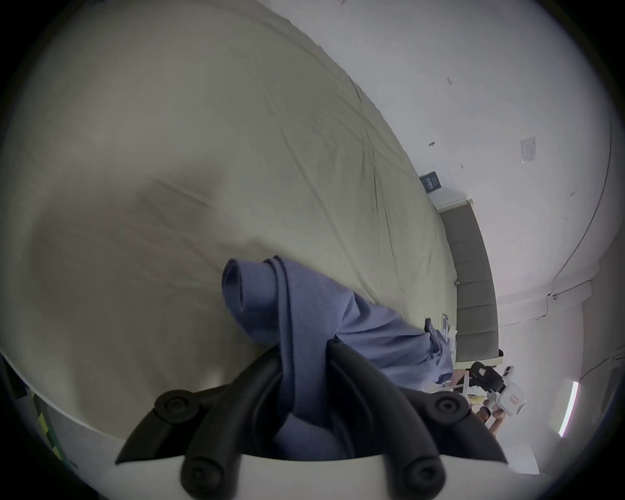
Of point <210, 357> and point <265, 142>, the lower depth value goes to point <210, 357>.
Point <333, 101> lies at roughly 0.312 m from the camera.
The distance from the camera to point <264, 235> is 0.142 m.
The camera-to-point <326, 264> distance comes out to 0.184 m.
